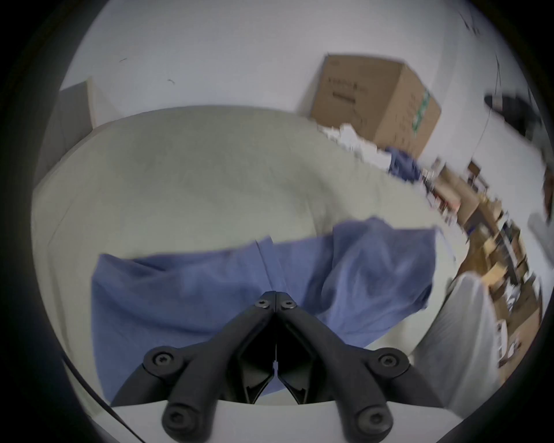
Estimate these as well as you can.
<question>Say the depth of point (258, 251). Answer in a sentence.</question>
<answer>In camera coordinates, point (258, 251) has a depth of 17.9 cm.</answer>
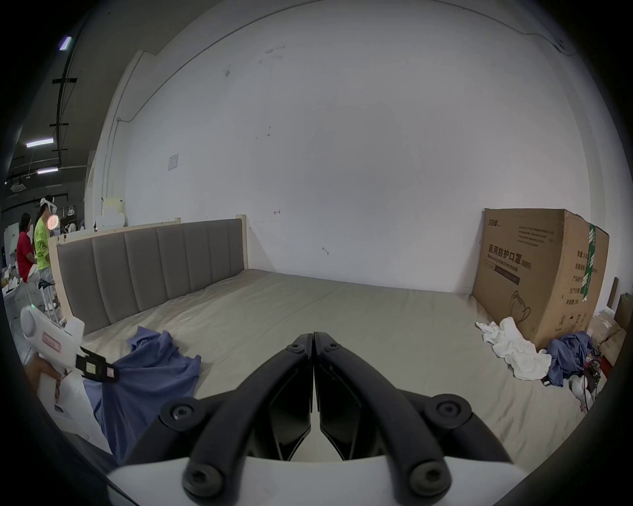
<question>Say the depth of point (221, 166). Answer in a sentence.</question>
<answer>In camera coordinates, point (221, 166) has a depth of 127.2 cm.</answer>
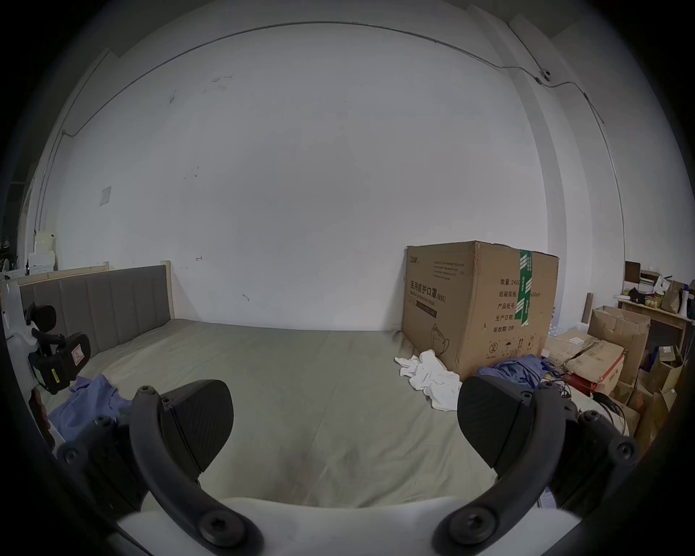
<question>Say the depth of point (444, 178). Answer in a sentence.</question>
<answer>In camera coordinates, point (444, 178) has a depth of 111.1 cm.</answer>
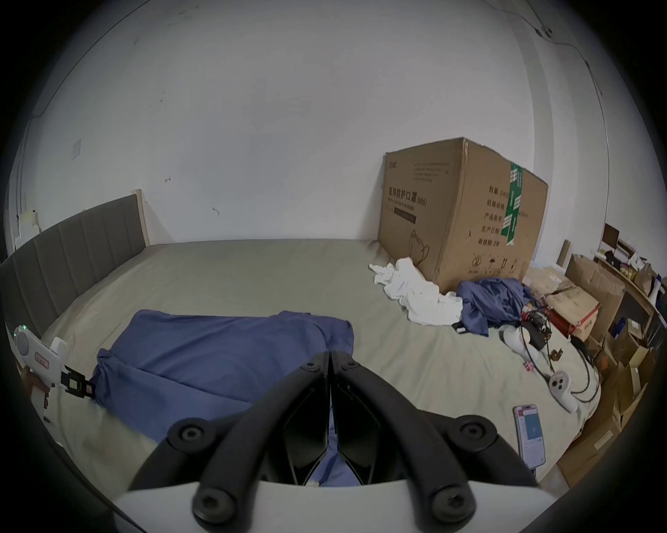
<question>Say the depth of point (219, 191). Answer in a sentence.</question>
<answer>In camera coordinates, point (219, 191) has a depth of 91.2 cm.</answer>
